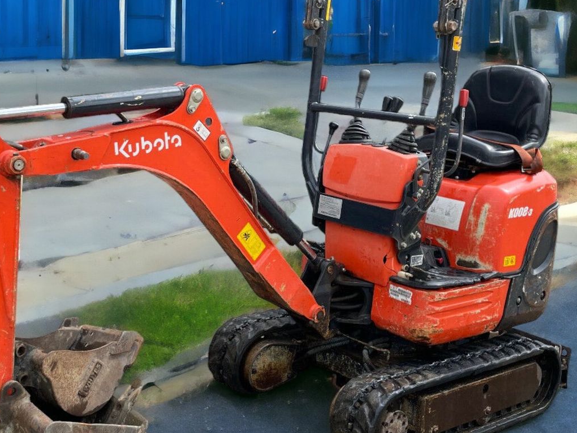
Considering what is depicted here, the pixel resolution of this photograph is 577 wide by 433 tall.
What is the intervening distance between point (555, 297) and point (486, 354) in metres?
2.53

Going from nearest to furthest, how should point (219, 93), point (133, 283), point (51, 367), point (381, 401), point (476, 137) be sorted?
point (51, 367), point (381, 401), point (476, 137), point (133, 283), point (219, 93)

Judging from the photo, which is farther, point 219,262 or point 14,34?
point 14,34

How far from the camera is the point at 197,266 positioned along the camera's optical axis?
7300 millimetres

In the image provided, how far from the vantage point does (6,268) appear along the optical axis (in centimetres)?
370

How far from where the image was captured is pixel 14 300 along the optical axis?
3.73 metres

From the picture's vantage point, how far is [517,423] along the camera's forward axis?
527 centimetres

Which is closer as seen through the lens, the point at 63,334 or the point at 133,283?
the point at 63,334

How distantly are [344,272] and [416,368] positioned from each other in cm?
60

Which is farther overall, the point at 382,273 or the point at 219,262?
the point at 219,262

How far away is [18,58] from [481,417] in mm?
12844

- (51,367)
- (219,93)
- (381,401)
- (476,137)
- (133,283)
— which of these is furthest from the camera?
(219,93)

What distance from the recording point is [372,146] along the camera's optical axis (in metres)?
4.92

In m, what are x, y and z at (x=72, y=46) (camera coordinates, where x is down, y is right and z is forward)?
(-2.99, -3.80, 16.80)

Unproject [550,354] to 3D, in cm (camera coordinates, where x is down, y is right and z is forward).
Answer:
(74, 142, 541)

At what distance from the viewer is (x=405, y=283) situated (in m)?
4.81

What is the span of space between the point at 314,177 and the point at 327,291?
631 millimetres

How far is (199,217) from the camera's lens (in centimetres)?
436

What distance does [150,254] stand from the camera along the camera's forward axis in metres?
7.49

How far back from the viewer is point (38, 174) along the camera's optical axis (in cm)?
360

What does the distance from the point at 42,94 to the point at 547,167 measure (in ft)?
23.9

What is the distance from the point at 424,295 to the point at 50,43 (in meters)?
13.1

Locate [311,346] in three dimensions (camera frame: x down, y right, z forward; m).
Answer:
(0.73, 0.13, 5.53)
